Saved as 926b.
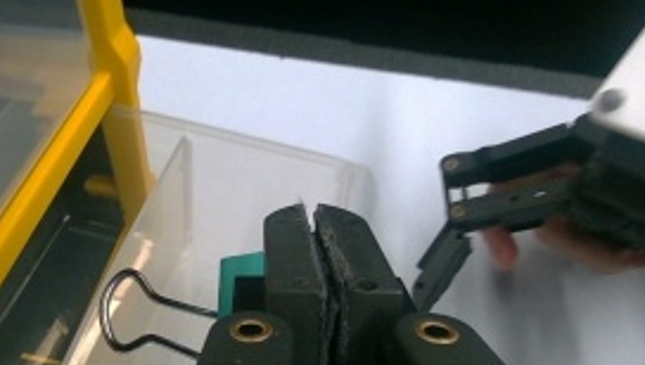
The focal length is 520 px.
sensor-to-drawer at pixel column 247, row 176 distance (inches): 8.4
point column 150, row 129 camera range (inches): 8.0
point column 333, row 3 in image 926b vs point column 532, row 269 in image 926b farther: point column 333, row 3 in image 926b
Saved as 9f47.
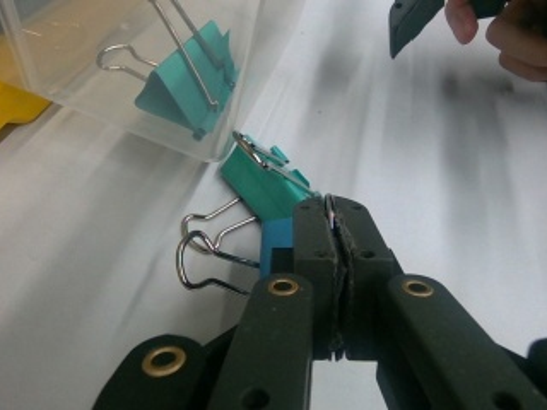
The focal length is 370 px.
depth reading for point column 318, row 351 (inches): 3.1
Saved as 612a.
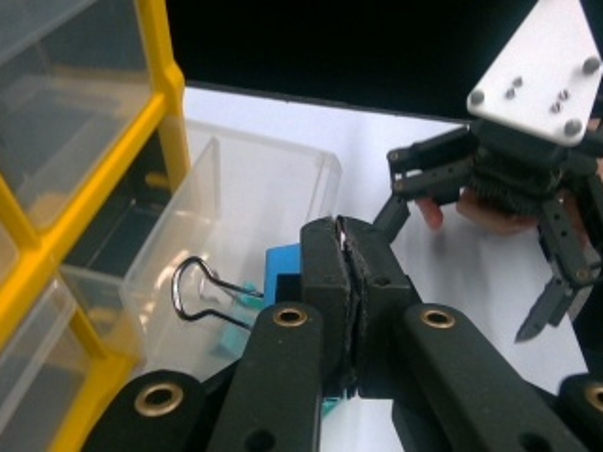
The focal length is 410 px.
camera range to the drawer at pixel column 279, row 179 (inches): 10.3
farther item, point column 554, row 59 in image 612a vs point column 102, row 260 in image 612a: point column 102, row 260 in image 612a
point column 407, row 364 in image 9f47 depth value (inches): 2.4
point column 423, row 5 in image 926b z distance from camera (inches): 47.9
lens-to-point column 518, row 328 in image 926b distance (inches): 11.0
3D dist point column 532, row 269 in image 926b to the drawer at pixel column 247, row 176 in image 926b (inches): 7.3
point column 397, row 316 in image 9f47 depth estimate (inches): 2.5
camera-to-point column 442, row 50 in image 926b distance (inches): 51.6
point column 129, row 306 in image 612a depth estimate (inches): 7.0
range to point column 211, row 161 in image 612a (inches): 9.7
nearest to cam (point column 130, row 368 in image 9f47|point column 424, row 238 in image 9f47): point column 130, row 368 in image 9f47
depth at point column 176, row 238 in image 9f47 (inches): 5.5
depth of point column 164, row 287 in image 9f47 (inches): 5.1
